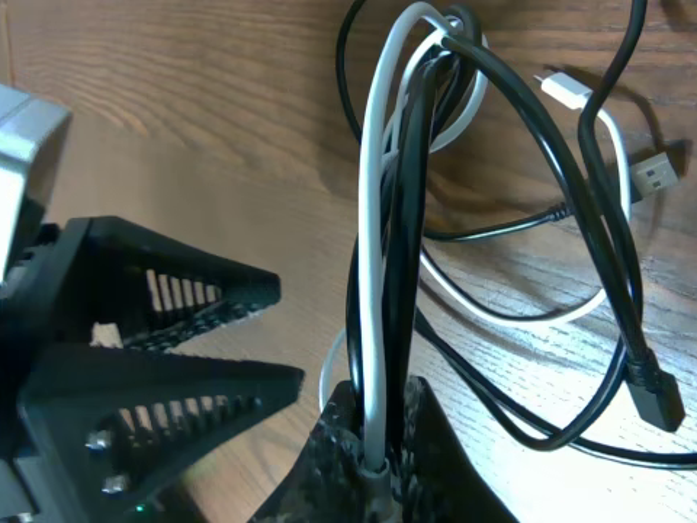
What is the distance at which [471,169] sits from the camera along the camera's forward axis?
0.210m

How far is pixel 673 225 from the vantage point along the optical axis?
6.14 inches

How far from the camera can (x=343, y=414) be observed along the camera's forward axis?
0.079m

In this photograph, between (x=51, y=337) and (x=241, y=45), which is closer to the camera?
(x=51, y=337)

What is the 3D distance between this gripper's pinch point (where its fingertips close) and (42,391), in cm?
9.0

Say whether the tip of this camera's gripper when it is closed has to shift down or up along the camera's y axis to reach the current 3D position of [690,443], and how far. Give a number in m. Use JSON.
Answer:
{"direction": "down", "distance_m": 0.031}

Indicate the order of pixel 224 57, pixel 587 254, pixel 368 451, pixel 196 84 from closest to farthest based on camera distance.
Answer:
pixel 368 451
pixel 587 254
pixel 224 57
pixel 196 84

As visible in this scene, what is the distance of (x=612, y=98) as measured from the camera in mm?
164

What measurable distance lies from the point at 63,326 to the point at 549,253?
0.591 ft

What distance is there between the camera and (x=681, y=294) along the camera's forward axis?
157mm

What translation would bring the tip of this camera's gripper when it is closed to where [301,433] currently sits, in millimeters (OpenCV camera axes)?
(-38, 89, 246)

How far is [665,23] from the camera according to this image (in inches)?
5.86

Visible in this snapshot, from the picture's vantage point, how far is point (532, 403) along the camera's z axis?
20.6cm

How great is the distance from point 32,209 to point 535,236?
0.175 m

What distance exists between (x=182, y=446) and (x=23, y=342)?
0.187 ft

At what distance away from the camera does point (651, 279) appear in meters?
0.163

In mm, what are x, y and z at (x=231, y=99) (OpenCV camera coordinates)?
(-82, -115, 338)

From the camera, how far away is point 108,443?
141 mm

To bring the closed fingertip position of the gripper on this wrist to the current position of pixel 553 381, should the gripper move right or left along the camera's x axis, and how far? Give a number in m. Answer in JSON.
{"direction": "right", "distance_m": 0.083}

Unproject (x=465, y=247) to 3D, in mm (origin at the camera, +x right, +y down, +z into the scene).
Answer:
(55, -6, 218)

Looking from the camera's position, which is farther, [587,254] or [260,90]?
[260,90]

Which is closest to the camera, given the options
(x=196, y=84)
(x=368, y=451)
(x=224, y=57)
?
(x=368, y=451)

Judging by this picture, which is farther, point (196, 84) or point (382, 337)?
point (196, 84)

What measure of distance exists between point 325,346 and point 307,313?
26 millimetres

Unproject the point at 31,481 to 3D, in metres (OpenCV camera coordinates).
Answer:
(-0.086, 0.060, 0.132)

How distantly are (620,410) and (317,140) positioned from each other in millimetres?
207

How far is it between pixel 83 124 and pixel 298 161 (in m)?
0.403
